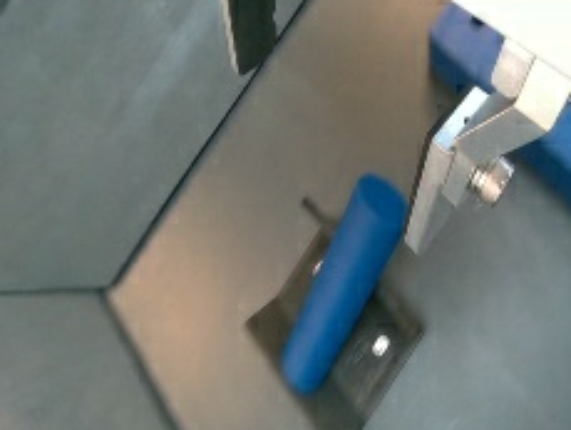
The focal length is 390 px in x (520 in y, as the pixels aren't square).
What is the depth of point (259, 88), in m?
0.43
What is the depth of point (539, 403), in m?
0.31
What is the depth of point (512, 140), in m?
0.09
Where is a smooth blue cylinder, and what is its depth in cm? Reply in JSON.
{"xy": [371, 227], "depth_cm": 24.9}
